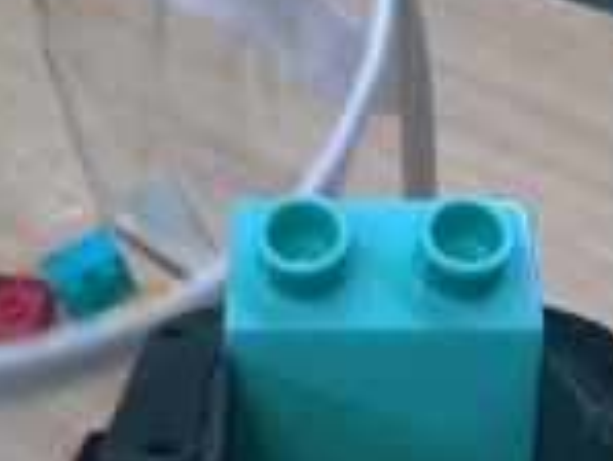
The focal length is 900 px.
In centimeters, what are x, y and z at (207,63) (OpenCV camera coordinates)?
(-3.5, -5.8, 32.3)

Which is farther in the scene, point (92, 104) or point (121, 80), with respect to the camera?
point (92, 104)

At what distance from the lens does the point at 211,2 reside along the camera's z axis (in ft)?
0.974

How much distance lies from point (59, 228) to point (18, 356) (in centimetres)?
33.9

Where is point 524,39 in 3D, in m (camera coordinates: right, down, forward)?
(0.128, -0.112, 0.540)

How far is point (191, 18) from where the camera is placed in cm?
30.8

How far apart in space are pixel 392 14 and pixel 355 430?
10.2cm

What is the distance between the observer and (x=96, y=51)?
36.0cm

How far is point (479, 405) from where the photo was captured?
0.291ft

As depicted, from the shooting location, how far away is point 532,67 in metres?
0.518

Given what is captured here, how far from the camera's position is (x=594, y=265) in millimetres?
398

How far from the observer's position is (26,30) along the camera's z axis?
0.602 metres

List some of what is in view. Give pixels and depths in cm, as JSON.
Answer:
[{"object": "smooth teal plastic brick", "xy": [384, 372], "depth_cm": 8.8}]

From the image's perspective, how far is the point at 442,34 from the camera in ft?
1.801

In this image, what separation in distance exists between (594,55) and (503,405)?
47.2 centimetres

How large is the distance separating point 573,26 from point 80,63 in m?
0.310
